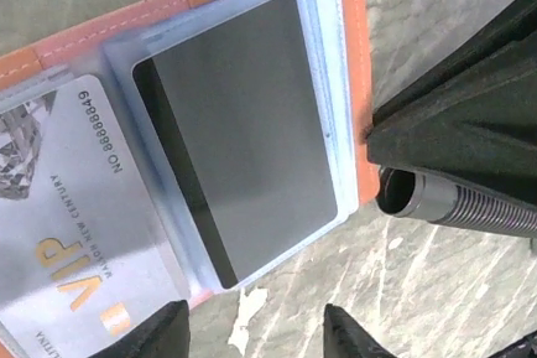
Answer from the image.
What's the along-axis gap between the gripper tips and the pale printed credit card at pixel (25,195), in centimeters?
Still 1.7 cm.
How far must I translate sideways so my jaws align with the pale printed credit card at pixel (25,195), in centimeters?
That's 6.0 cm left.
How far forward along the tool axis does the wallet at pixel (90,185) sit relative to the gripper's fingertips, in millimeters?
The wallet at pixel (90,185): 26 mm.
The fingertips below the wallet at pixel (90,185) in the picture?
Yes.
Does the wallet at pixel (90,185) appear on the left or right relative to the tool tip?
Looks like left.
